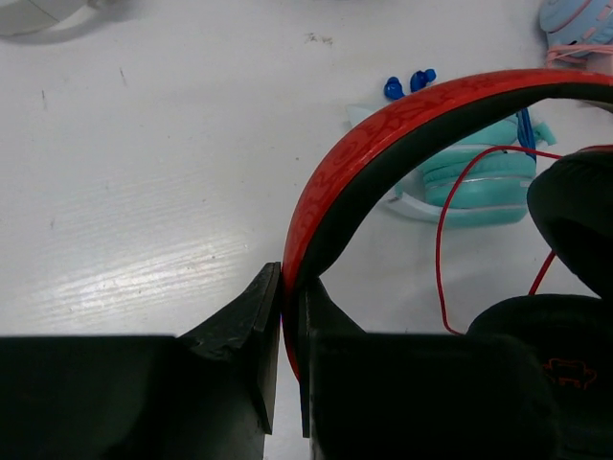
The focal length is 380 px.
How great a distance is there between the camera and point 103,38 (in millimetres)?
313

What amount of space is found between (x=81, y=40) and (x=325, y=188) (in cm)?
31.1

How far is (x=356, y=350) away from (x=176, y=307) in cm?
29.5

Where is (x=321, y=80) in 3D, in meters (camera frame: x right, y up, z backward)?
(0.013, 0.138, -0.339)

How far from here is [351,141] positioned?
4.69 inches

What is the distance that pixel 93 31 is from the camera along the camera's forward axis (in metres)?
0.312

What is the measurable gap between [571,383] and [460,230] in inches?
8.08

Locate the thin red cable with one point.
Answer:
(438, 259)

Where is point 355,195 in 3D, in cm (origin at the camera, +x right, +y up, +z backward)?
(1.5, 1.1, -11.2)

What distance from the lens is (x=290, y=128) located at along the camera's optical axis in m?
0.331

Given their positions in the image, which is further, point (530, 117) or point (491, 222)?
point (530, 117)

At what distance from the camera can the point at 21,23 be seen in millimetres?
277

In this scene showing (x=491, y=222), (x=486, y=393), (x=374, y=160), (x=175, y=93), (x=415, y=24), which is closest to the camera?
(x=486, y=393)

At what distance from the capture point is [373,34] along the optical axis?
350 millimetres

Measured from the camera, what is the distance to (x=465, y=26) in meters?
0.365

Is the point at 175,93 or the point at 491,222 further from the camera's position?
the point at 175,93

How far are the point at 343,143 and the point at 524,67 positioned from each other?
13.81 inches

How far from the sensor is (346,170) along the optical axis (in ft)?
0.367
